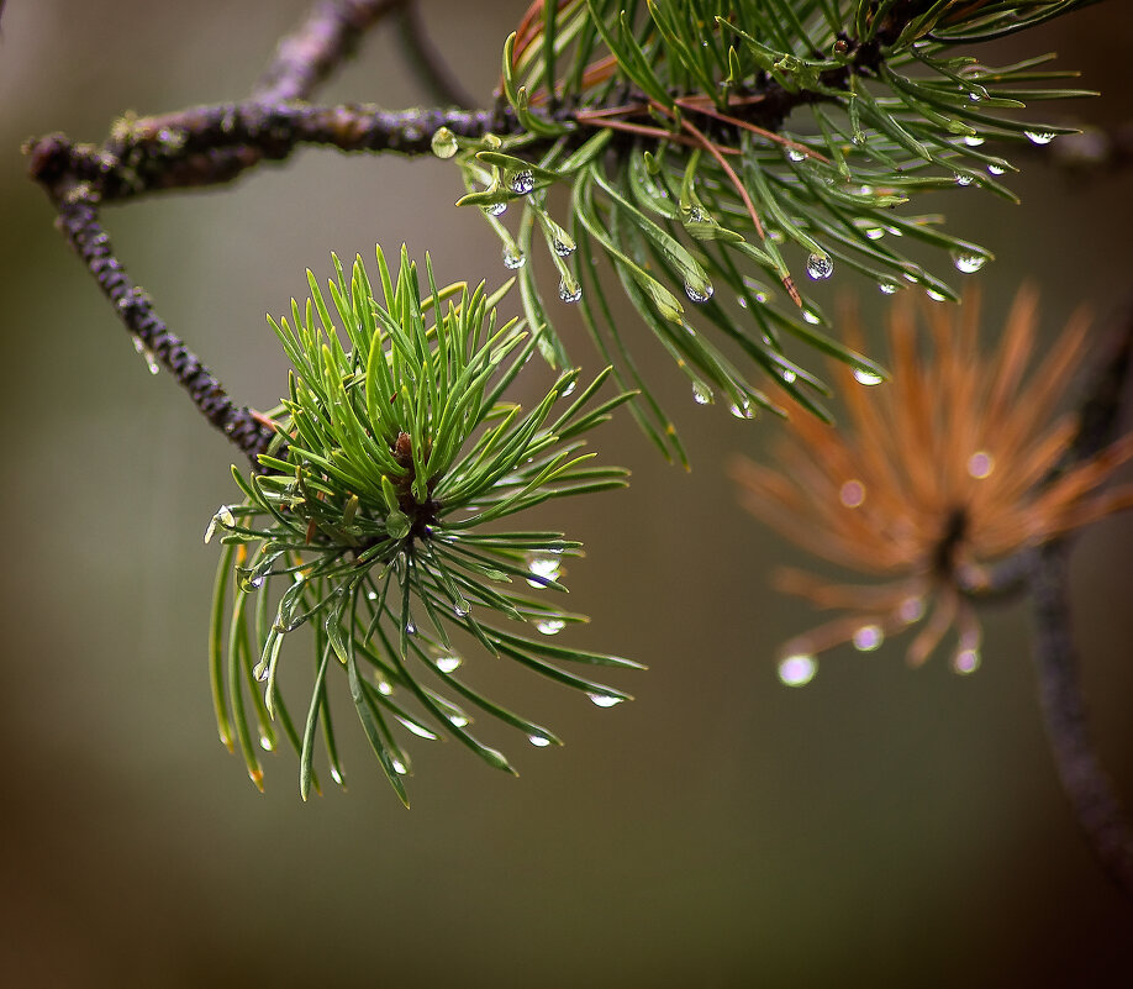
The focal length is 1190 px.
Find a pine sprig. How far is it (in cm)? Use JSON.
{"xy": [401, 522], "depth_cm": 16.9}
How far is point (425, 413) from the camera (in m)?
0.174
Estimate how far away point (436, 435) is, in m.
0.177
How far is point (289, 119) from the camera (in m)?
0.210
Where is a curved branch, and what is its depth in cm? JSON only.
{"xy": [157, 329], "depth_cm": 18.2}
